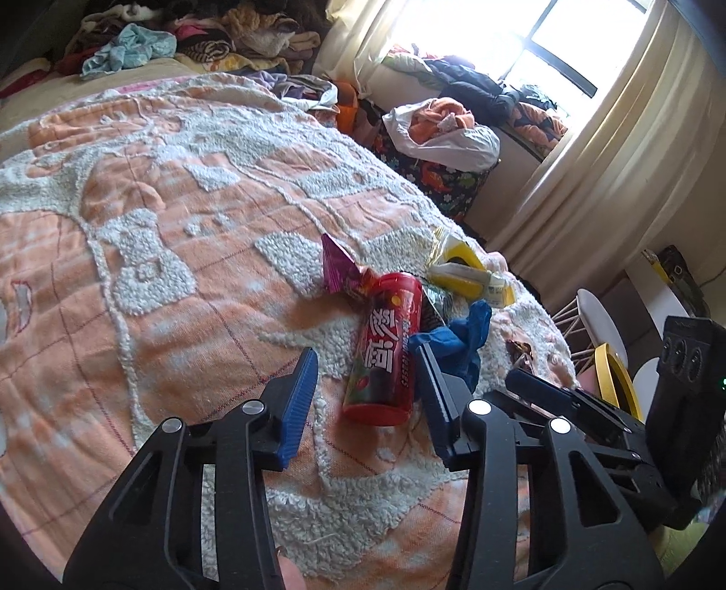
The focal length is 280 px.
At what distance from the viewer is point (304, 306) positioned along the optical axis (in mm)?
163

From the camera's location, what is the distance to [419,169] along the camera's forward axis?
101.9 centimetres

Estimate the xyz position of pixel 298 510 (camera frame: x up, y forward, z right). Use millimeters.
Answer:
(-97, 91, -28)

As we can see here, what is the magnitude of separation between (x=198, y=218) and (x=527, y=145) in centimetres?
147.8

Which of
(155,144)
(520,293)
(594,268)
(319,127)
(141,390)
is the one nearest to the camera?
(141,390)

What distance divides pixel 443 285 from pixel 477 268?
0.041 meters

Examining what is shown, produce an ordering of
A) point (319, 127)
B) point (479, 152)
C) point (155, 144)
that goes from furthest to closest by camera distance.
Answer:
point (479, 152) → point (319, 127) → point (155, 144)

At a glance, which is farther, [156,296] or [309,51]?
[309,51]

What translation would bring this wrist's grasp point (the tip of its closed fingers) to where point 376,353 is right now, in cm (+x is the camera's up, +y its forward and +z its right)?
(0.3, 0.6, 0.7)

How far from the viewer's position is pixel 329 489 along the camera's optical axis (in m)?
0.101

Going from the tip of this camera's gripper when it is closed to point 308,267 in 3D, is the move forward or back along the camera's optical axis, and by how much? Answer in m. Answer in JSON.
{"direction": "forward", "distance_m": 0.053}

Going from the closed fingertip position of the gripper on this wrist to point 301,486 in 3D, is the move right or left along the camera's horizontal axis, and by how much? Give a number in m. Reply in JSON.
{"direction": "left", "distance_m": 0.027}

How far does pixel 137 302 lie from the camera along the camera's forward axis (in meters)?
0.113

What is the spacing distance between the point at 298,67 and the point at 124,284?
170.5 centimetres

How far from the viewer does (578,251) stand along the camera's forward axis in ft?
3.569

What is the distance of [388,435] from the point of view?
0.137 m

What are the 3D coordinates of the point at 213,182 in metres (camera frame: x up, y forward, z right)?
(0.090, 0.201, -0.127)

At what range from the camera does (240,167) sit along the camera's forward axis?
0.796 ft

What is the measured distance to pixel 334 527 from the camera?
90 mm

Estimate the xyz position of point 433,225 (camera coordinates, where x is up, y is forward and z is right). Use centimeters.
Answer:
(7.0, 29.9, 7.8)

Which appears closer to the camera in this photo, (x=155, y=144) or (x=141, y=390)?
(x=141, y=390)

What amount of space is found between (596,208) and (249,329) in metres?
1.490

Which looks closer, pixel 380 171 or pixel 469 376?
pixel 469 376

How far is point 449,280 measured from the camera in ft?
0.787

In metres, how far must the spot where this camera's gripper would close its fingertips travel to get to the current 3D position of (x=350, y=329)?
0.041

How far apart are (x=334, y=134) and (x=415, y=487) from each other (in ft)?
1.470

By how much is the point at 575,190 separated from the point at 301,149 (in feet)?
4.134
